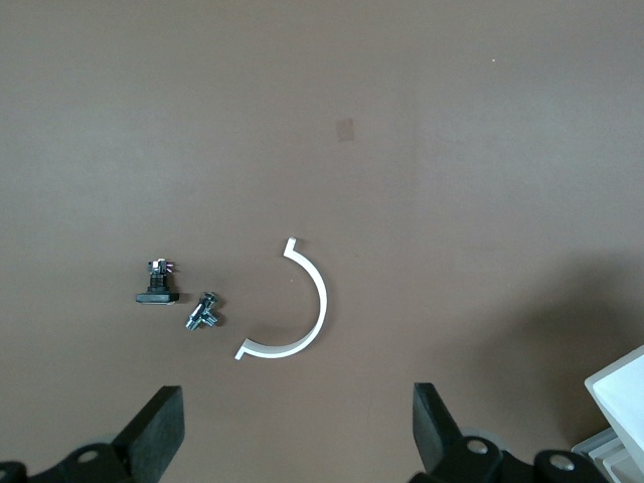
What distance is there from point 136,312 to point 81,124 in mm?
288

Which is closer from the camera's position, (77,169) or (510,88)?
(510,88)

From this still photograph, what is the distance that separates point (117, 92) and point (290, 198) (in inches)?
11.45

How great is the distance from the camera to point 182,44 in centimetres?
53.8

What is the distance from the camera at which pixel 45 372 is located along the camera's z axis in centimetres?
61.5

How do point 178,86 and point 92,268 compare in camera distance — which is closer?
point 178,86

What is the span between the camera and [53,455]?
2.074 feet

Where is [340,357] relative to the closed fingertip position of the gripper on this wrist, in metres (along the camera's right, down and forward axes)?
(0.033, 0.104, 0.417)

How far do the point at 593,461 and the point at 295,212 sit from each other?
1.741 feet

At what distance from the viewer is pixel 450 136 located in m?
0.53

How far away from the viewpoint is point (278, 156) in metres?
0.55

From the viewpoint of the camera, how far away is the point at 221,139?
0.55 m

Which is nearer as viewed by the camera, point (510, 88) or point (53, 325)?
point (510, 88)

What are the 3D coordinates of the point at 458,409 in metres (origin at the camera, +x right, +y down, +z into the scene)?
(0.199, 0.244, 0.579)

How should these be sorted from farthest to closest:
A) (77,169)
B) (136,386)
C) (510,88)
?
(136,386)
(77,169)
(510,88)

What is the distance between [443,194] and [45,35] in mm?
604

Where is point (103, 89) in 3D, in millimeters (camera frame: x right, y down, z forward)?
(-318, -224, 553)

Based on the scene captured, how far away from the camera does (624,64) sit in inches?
19.90

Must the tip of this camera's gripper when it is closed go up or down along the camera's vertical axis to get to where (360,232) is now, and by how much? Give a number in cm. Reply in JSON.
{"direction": "up", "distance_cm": 8.1}

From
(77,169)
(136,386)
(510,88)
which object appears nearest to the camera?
(510,88)

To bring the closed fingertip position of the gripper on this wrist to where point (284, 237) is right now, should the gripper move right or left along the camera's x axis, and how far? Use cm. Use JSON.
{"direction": "left", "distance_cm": 4.9}

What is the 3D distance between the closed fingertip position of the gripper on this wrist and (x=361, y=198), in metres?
0.41

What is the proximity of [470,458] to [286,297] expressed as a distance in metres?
0.48

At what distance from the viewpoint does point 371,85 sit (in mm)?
529

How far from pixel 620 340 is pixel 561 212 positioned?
20.4 centimetres

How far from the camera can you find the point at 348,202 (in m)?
0.55

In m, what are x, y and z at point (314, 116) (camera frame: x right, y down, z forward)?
(-0.015, -0.180, 0.540)
